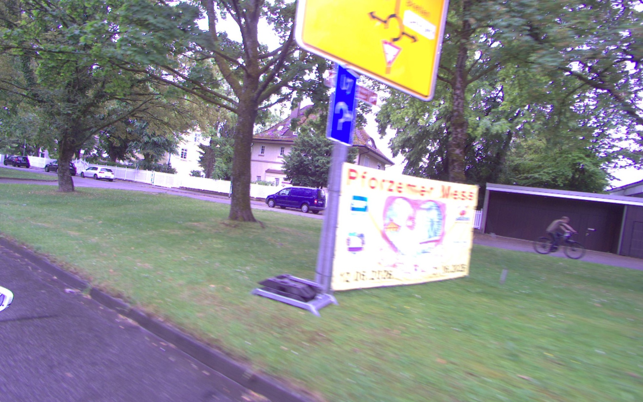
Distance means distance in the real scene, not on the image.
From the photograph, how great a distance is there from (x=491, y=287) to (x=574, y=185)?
90.7 feet

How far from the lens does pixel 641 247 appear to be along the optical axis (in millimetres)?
19105

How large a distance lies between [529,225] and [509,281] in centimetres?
1962

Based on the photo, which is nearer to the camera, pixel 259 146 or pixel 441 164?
pixel 441 164

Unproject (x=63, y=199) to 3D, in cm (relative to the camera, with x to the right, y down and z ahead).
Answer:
(-1107, -44, 1409)

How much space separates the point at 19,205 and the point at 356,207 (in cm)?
1263

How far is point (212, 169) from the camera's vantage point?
3635cm

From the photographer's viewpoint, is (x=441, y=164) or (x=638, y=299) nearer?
(x=638, y=299)

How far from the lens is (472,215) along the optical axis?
659cm

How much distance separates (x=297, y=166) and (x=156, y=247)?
2304cm

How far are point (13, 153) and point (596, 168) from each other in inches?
3222

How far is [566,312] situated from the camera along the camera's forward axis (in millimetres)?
4989

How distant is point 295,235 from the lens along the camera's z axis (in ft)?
33.1

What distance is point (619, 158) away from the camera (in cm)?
2633

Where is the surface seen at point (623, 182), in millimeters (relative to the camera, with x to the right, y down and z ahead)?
(22632, -2028, 24891)

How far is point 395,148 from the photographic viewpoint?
89.4 ft

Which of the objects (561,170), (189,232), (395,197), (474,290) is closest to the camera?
(395,197)

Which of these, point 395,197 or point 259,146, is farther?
point 259,146

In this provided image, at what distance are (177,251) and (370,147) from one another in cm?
3390

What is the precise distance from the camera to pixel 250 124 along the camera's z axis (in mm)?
10575

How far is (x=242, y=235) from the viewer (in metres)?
9.14

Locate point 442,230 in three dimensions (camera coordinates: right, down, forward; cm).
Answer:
(222, 37, 613)

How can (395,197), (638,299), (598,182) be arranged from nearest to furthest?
(395,197)
(638,299)
(598,182)
